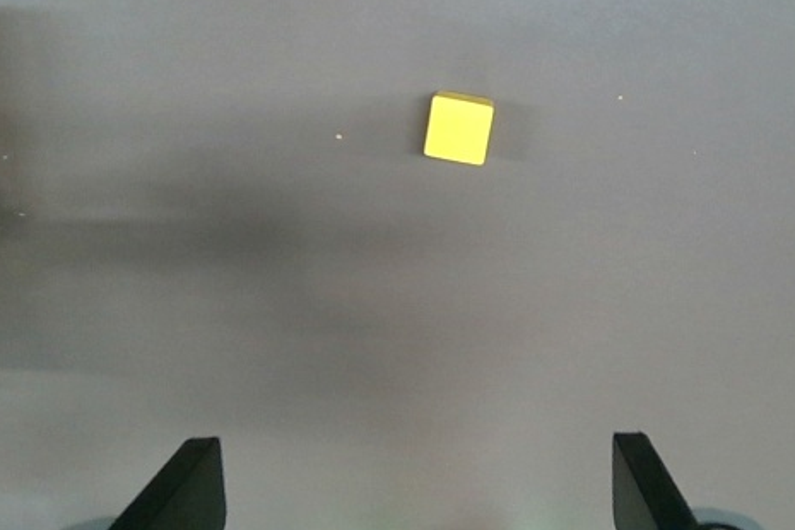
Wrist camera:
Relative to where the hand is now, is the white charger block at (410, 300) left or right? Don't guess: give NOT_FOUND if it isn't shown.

NOT_FOUND

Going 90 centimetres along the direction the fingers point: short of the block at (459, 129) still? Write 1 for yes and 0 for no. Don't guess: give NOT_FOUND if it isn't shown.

0

